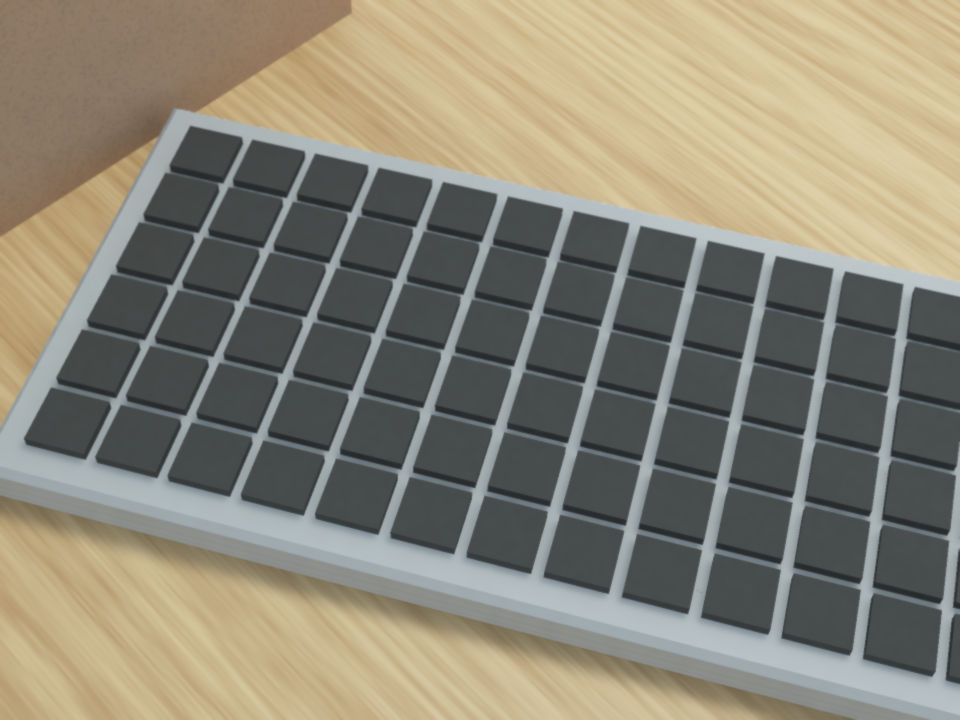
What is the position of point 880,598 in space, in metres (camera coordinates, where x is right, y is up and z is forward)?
(0.094, -0.056, 0.351)

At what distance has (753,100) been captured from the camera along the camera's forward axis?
1.535 ft

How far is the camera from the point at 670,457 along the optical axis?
1.221ft

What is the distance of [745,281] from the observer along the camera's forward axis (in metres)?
0.405

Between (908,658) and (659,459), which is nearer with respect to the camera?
(908,658)

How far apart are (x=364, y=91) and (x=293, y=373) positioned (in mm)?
119

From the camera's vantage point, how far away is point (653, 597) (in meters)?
0.350

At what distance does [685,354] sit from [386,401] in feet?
0.258

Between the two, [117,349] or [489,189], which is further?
[489,189]

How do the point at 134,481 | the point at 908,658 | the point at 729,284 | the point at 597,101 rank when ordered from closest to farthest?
the point at 908,658
the point at 134,481
the point at 729,284
the point at 597,101

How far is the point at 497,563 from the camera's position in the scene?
1.169 feet

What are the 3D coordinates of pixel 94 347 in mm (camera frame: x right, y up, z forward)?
(-100, 3, 387)

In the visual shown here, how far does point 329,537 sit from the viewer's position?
36.1 cm

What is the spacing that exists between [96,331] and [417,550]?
0.107m

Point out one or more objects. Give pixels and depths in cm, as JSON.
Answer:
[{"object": "keyboard", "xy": [519, 414], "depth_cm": 37.9}]

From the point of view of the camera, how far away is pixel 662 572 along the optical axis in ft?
1.161

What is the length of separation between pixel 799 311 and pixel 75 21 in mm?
209

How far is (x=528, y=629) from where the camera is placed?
0.359 meters
